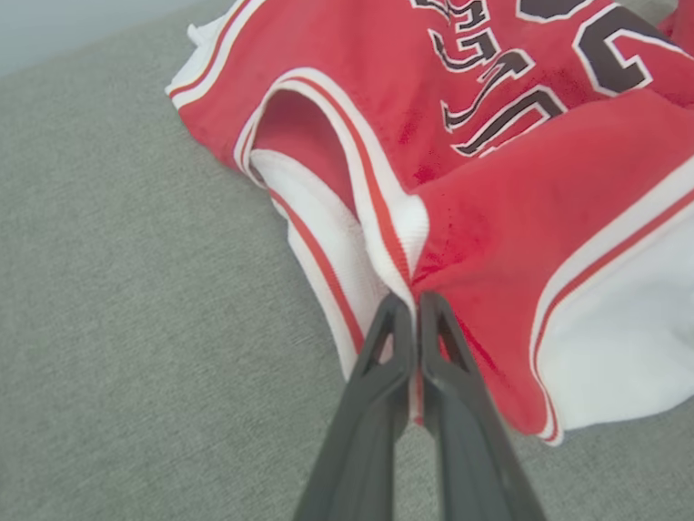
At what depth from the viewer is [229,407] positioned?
191mm

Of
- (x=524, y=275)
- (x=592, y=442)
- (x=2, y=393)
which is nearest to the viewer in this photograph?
(x=524, y=275)

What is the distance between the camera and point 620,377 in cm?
15.0

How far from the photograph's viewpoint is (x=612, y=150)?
5.44 inches

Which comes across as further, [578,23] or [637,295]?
[578,23]

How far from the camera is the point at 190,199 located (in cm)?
23.4

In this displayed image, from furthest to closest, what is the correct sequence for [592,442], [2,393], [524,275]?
[2,393] → [592,442] → [524,275]

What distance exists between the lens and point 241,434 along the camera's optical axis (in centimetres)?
18.6

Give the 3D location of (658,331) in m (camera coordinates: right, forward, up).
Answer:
(0.112, 0.148, -0.026)

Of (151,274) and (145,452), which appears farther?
(151,274)

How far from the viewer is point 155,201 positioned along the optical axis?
0.24 metres

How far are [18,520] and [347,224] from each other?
175 mm

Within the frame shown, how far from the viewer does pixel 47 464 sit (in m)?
0.19

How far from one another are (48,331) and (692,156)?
0.27 metres

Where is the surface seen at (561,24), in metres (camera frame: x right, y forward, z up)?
(0.108, 0.213, 0.120)

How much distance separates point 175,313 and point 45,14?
370 millimetres

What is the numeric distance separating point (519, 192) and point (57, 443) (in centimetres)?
20.6

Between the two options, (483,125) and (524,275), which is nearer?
(524,275)

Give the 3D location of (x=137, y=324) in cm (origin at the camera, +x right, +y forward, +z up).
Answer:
(-9.3, 20.9, -2.9)

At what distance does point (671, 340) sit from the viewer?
0.492 ft

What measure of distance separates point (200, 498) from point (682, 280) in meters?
0.20

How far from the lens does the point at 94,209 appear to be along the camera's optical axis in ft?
0.78

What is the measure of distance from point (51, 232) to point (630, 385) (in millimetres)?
271
